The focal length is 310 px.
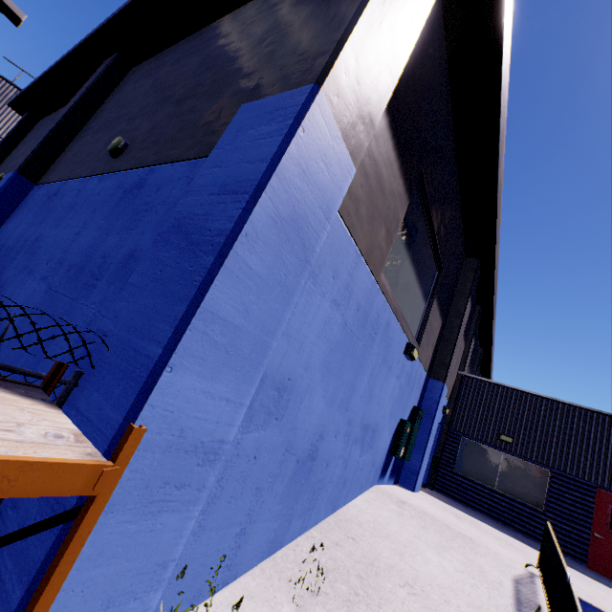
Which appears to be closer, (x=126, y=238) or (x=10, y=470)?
(x=10, y=470)

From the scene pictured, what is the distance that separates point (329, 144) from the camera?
284 cm

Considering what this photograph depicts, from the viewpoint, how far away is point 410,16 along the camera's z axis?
367 cm

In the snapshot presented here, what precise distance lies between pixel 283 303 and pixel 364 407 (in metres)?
4.23

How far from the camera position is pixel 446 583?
4754 mm

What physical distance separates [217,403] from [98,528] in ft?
3.05

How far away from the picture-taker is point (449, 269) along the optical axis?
1006cm

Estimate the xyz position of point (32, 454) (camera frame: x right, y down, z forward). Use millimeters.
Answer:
(-1009, 548, 1127)

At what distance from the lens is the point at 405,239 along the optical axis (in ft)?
21.9

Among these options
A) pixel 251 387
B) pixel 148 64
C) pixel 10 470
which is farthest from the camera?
pixel 148 64

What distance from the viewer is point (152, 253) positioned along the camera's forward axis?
8.38ft

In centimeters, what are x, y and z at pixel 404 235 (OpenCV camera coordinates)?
(209, -150, 653)

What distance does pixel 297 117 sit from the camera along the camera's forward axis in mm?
2492

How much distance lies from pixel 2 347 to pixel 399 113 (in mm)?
7048

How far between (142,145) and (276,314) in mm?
5186

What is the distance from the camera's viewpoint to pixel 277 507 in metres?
4.18

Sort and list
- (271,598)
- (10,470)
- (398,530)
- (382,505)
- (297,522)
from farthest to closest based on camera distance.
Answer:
(382,505)
(398,530)
(297,522)
(271,598)
(10,470)

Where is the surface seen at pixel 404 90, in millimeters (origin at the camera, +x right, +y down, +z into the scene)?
(1626, -3543, 5027)

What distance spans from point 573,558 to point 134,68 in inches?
845

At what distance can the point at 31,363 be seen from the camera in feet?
12.4

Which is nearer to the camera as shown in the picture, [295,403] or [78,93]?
[295,403]

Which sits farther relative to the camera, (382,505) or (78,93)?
(78,93)

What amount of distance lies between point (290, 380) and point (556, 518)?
12861 mm
